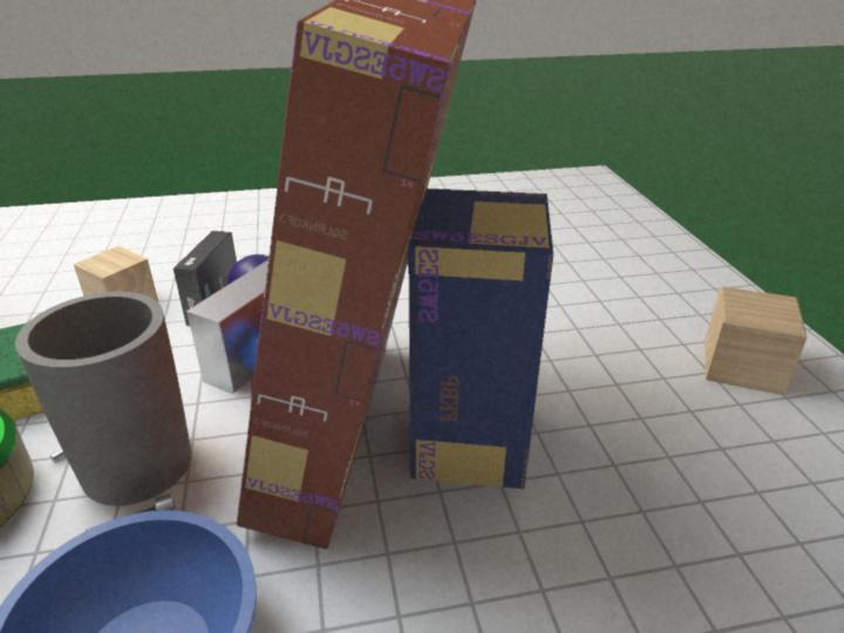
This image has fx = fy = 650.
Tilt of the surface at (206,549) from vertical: 19 degrees
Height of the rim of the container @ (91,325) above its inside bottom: 8 cm
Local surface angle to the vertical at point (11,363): 90 degrees
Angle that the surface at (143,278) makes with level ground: 90 degrees
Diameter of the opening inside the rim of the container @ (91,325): 5 cm
